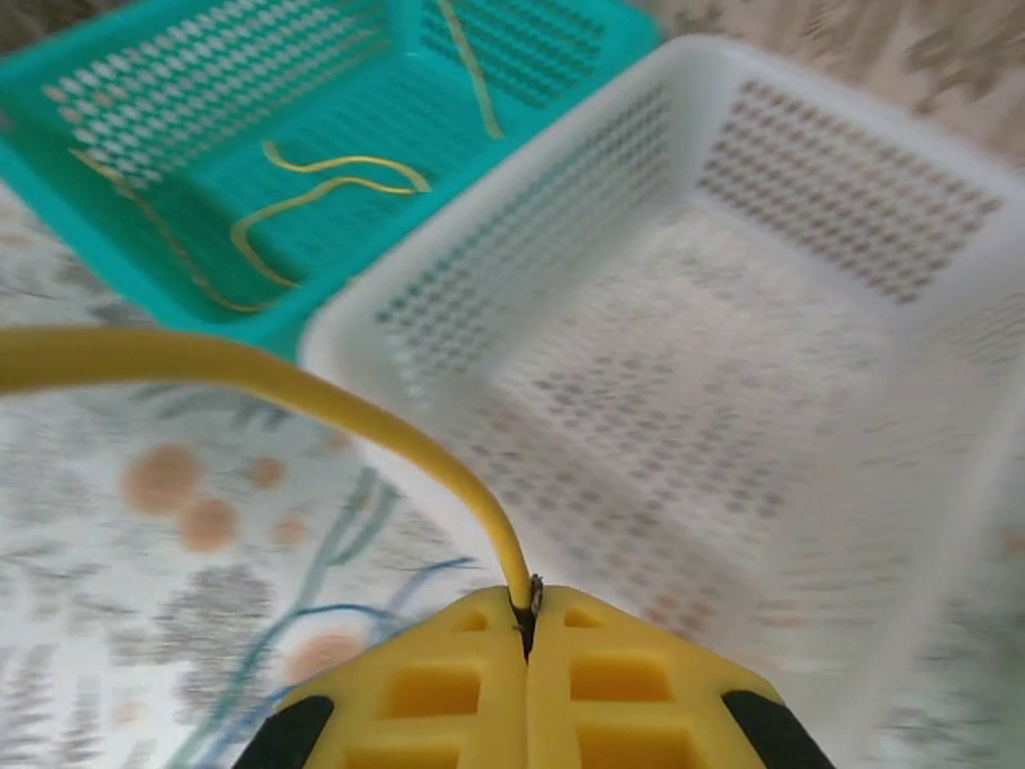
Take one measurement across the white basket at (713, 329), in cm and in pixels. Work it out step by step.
Physical size ≈ 26.5 cm
Opposite edges: (478, 185), (989, 510)
Apparent size = √((989 − 478)² + (510 − 185)²) = 606 px
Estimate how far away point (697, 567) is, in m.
0.327
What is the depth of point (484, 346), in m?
0.373
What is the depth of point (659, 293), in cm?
41.7
